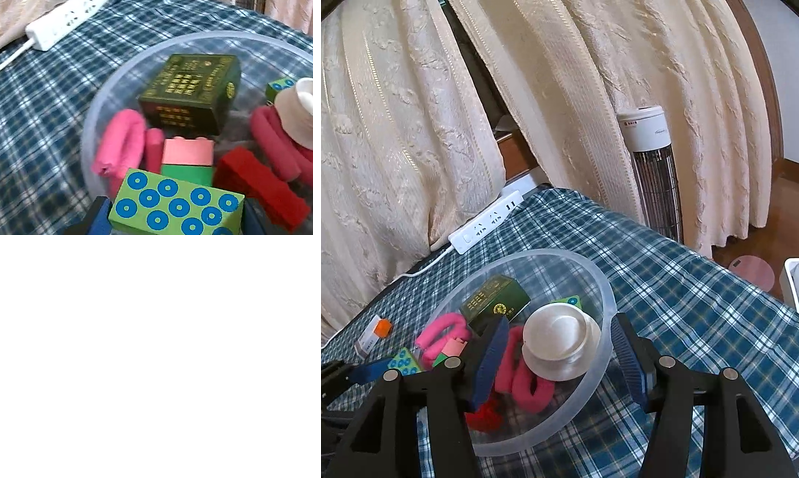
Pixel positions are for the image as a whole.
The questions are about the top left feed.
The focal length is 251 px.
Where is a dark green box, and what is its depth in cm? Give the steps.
Position in the image: (191, 93)
Opposite edges: (139, 95), (234, 97)
Size in pixels = √((234 − 139)² + (97 − 95)²) = 95 px
Actual size ≈ 7.5 cm
Distance = focal length × actual size ÷ size in pixels = 251 × 7.5 ÷ 95 = 19.8 cm
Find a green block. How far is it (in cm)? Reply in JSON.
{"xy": [178, 217], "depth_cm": 10.9}
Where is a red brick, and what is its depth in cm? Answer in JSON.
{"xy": [260, 187], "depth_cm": 14.1}
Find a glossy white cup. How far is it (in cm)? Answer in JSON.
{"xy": [311, 114], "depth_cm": 15.9}
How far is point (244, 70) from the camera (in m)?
0.252
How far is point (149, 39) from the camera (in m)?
0.303
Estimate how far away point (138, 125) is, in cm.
19.5
